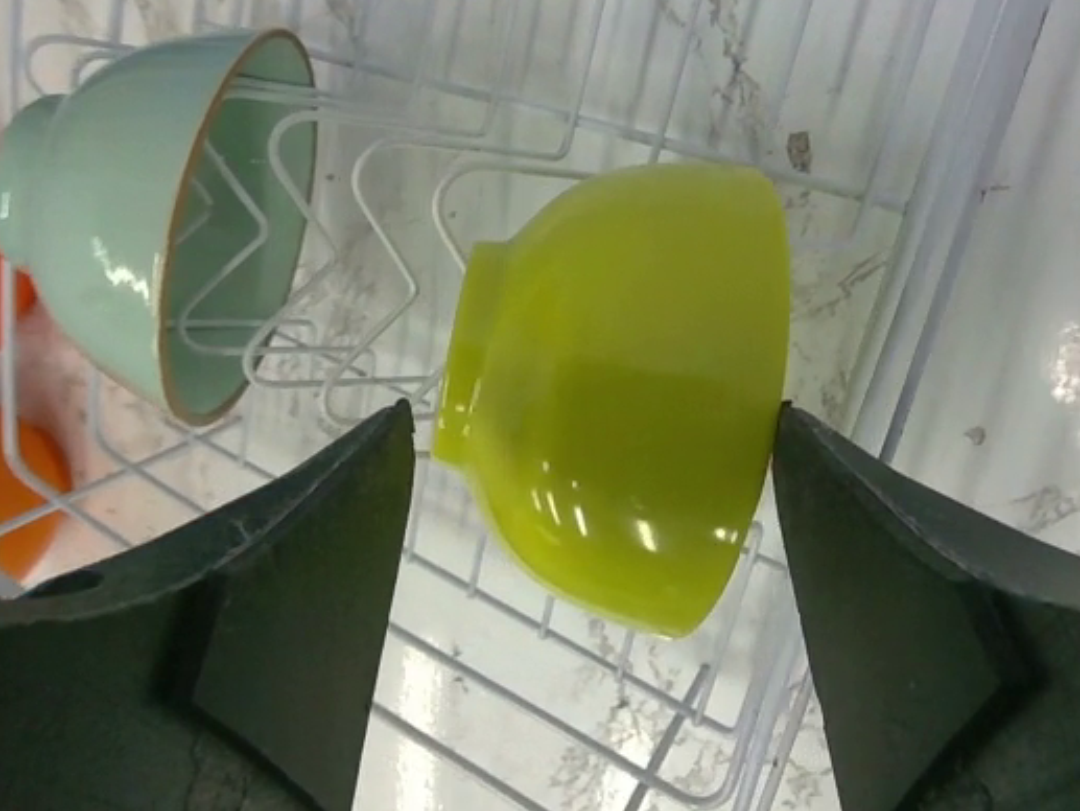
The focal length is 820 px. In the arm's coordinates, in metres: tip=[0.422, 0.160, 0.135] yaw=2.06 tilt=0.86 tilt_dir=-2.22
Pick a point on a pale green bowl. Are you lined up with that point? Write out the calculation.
Pale green bowl: at (111, 205)
Spot straight below the gripper: (591, 427)
Gap right in the picture ≈ -0.128 m
Gap up in the picture ≈ 0.043 m
Picture right, in the arm's axes = (cos(yaw), sin(yaw)) = (cos(2.06), sin(2.06)) = (-0.470, 0.883)
Picture up, in the arm's axes = (-sin(yaw), cos(yaw)) = (-0.883, -0.470)
Move = gap right × picture right + gap up × picture up = -0.128 × (-0.470, 0.883) + 0.043 × (-0.883, -0.470) = (0.022, -0.133) m
New position = tip + move = (0.422, 0.160) + (0.022, -0.133) = (0.444, 0.027) m
Distance to move = √(0.022² + (-0.133)²) = 0.135 m
Lined up (within 0.02 m)? 0.135 ≥ 0.02, so no
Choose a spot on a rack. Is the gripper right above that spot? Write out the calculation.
Rack: at (537, 3)
Spot straight below the gripper: (591, 427)
Gap right in the picture ≈ -0.076 m
Gap up in the picture ≈ 0.111 m
Picture right, in the arm's axes = (cos(yaw), sin(yaw)) = (cos(2.06), sin(2.06)) = (-0.470, 0.883)
Picture up, in the arm's axes = (-sin(yaw), cos(yaw)) = (-0.883, -0.470)
Move = gap right × picture right + gap up × picture up = -0.076 × (-0.470, 0.883) + 0.111 × (-0.883, -0.470) = (-0.062, -0.119) m
New position = tip + move = (0.422, 0.160) + (-0.062, -0.119) = (0.360, 0.041) m
Distance to move = √((-0.062)² + (-0.119)²) = 0.134 m
Lined up (within 0.02 m)? 0.134 ≥ 0.02, so no
